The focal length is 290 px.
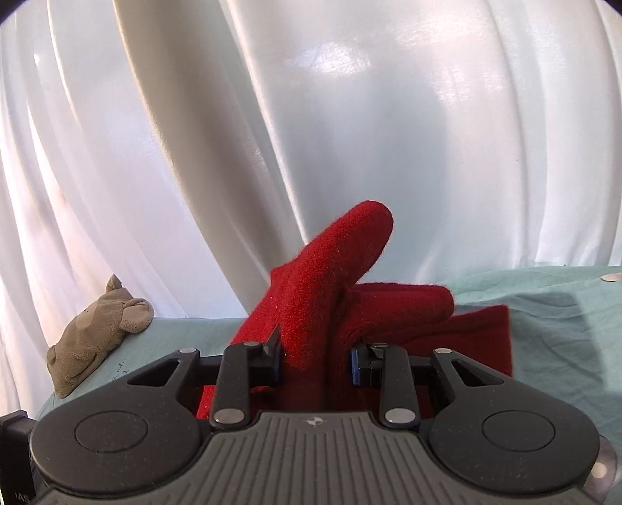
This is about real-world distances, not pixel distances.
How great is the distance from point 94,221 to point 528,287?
789mm

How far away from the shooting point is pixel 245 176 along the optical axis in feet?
1.21

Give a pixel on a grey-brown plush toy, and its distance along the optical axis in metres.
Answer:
(97, 330), 0.500 metres

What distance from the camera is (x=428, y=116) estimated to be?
27.1 centimetres

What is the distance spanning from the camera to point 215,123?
326 millimetres

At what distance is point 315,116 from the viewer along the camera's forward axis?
29.8 cm

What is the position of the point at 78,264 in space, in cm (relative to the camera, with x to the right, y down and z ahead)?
(-64.5, -0.3, 59.7)

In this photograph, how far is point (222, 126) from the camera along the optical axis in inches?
12.92

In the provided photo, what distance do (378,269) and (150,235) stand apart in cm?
40.0

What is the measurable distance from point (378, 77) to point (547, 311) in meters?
0.32

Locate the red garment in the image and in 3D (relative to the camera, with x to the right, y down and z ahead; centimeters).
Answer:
(323, 295), at (0.4, 1.2, 11.0)

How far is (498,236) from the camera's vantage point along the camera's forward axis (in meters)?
0.33

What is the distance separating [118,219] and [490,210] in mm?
627

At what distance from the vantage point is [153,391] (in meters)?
0.06

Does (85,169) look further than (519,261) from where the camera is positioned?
Yes

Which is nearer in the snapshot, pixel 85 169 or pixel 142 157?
pixel 142 157

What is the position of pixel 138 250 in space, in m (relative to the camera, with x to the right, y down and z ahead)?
(-0.353, -0.030, 0.504)

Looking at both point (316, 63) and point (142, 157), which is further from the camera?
point (142, 157)

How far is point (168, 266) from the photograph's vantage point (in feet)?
1.65
